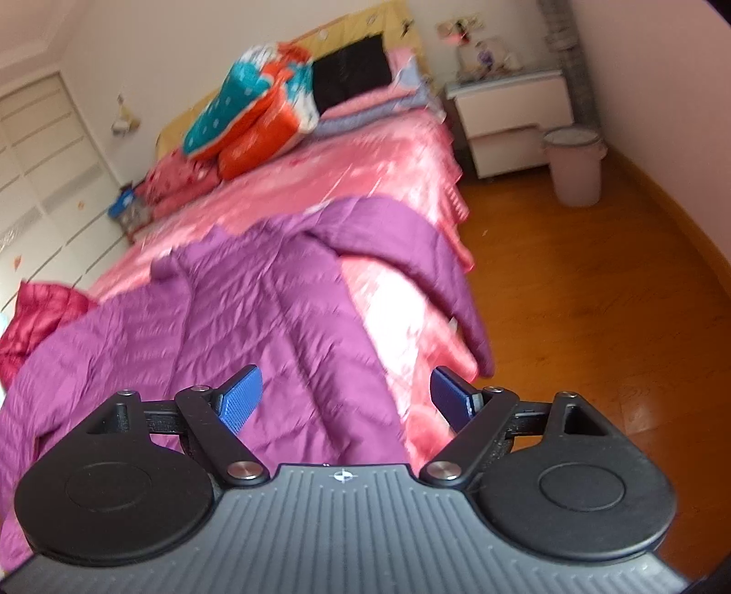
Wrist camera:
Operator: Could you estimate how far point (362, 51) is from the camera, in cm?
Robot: 117.5
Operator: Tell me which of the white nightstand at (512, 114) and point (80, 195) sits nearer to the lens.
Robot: white nightstand at (512, 114)
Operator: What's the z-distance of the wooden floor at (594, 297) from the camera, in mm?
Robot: 812
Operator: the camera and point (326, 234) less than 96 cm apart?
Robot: Yes.
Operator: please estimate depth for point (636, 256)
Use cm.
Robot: 82.9
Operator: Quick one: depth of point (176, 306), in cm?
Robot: 43.8
